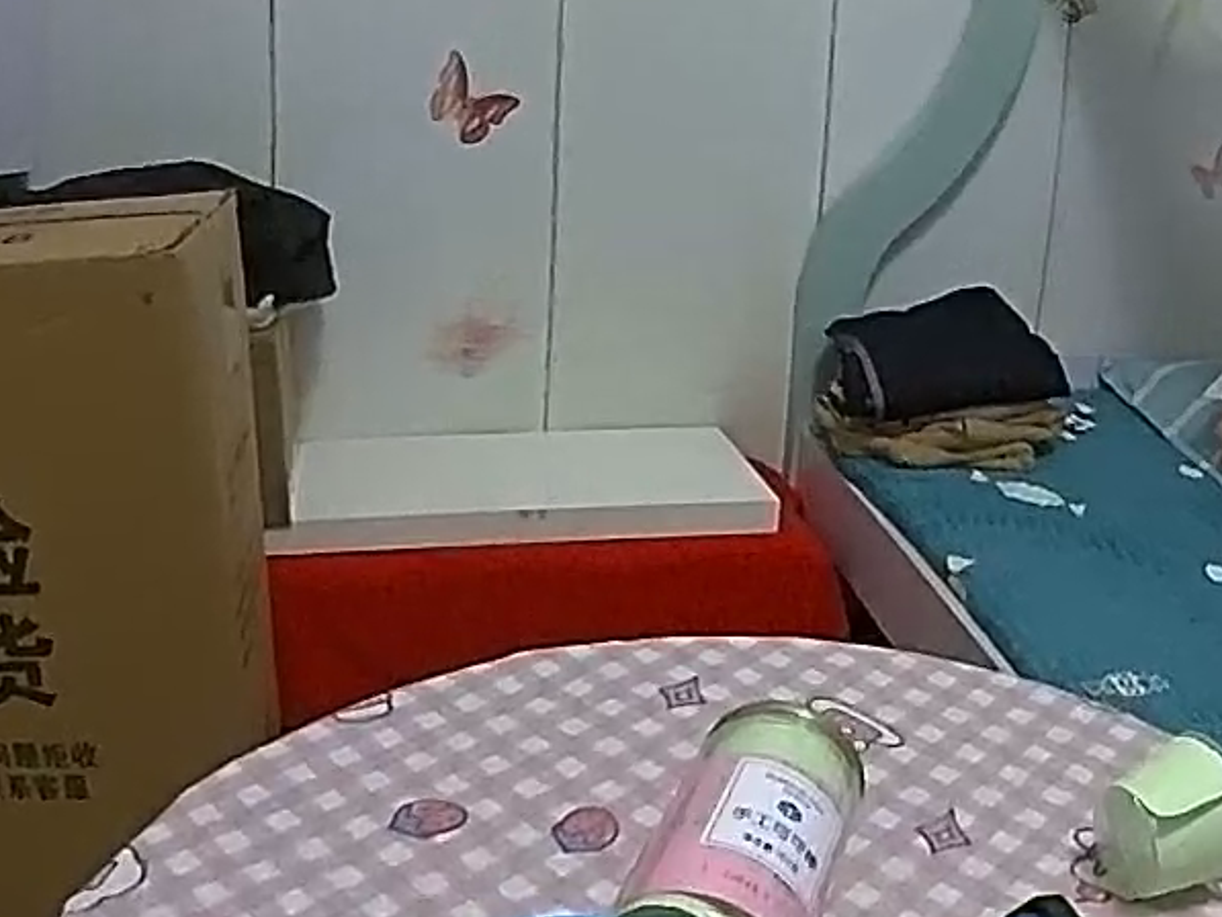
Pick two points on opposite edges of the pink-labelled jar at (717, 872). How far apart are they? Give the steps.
Real size ≈ 6.3 cm
Edges: (645, 846), (822, 911)
Apparent size = √((822 − 645)² + (911 − 846)²) = 189 px
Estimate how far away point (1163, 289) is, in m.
1.861
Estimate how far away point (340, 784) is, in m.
0.554
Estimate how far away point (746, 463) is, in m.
1.764
